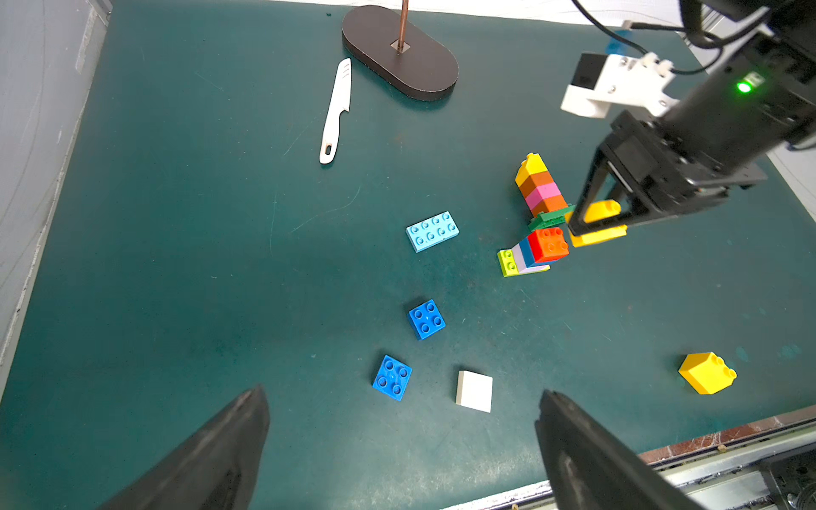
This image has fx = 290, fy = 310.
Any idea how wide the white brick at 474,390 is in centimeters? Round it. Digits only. 4
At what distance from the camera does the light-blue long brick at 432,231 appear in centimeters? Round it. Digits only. 37
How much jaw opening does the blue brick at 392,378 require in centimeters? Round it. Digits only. 3
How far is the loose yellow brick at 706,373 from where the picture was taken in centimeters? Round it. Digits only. 33
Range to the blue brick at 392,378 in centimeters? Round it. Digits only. 30
